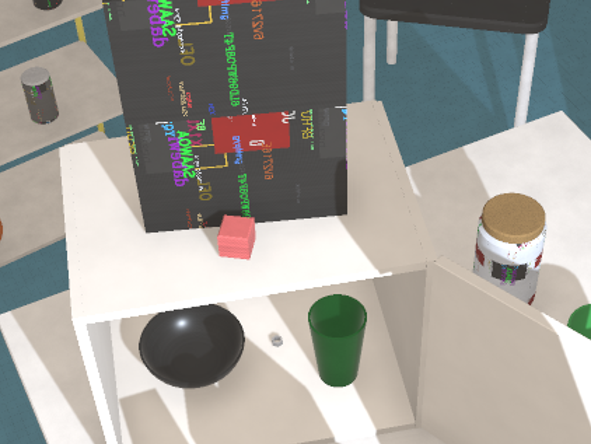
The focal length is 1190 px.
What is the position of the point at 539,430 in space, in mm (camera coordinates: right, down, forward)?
(257, 219, 1235)

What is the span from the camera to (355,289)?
154.5 cm

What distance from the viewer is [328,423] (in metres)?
1.398

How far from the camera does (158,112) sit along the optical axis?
44.14 inches

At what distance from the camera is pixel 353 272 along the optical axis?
1.186 metres

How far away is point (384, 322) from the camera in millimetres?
1503

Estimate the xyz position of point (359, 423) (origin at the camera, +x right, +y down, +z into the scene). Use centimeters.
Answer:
(7.6, 23.9, 139.7)

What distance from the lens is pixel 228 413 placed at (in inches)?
55.65

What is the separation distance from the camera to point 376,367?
1.454 metres

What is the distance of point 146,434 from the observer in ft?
4.582

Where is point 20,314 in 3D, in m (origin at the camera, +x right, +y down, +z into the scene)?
(-0.359, 0.121, 1.550)

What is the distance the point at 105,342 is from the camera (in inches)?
54.82
